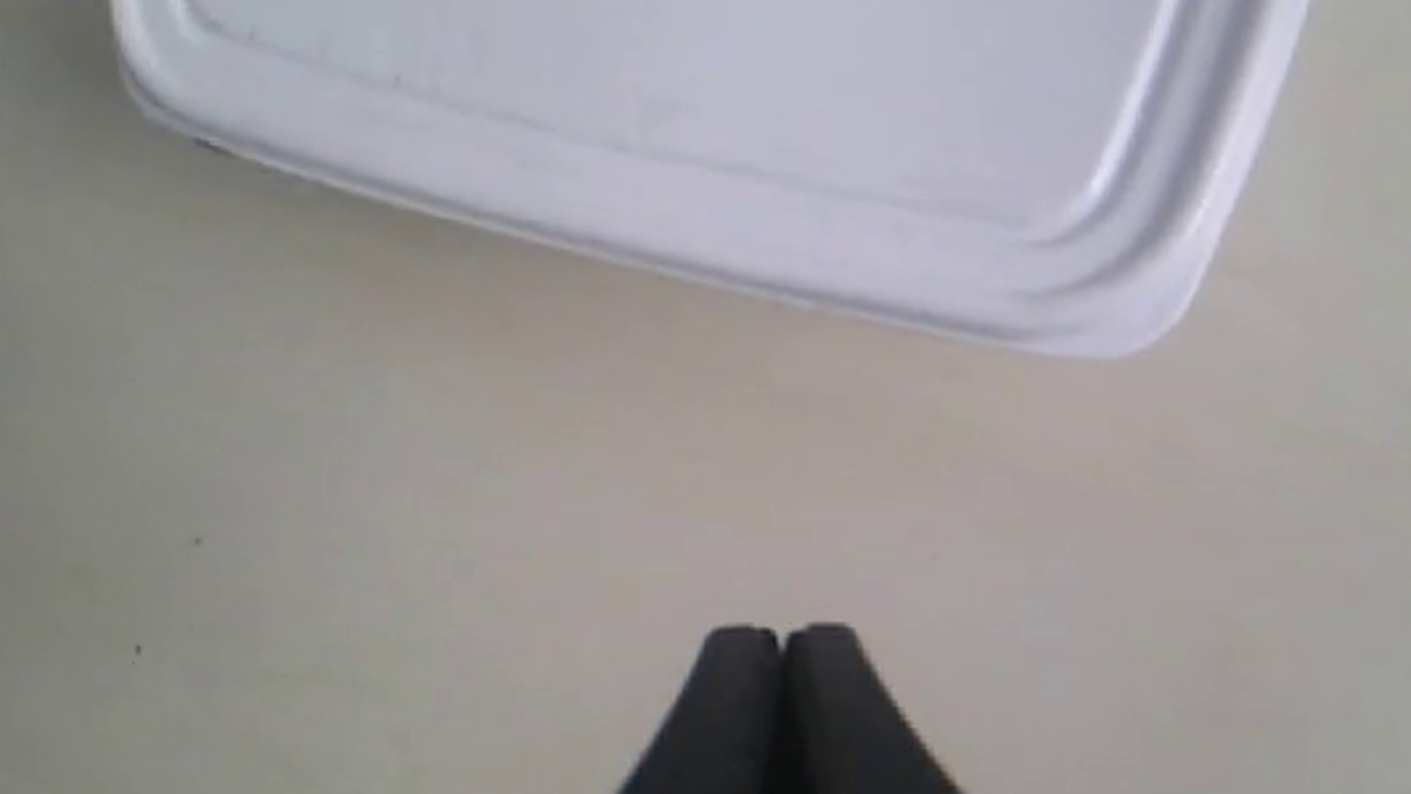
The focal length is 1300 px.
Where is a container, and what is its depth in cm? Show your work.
Pixel: (721, 14)
Opposite edges: (123, 66), (1287, 66)
Size in the image = 1287 − 123 = 1164 px
Real size ≈ 18.6 cm
Distance from the camera = focal length × real size / size in the image = 1300 × 18.6 / 1164 = 20.8 cm
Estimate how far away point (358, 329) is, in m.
0.287
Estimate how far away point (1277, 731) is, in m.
0.227
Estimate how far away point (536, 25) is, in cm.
21.4
